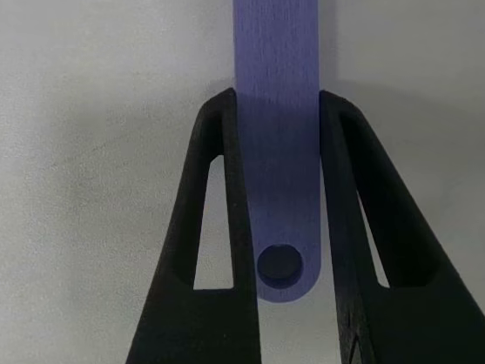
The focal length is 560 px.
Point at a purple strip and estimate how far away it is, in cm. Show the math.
Position in the image: (275, 43)
Edges: (237, 97), (319, 96)
Apparent span = sqrt((319 - 237)^2 + (97 - 96)^2) = 82 px
True span: about 1.7 cm
Depth = focal length * true span / apparent span = 560 * 1.7 / 82 = 11.6 cm
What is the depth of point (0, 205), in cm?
13.0
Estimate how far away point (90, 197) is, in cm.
13.0
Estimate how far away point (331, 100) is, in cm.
11.6
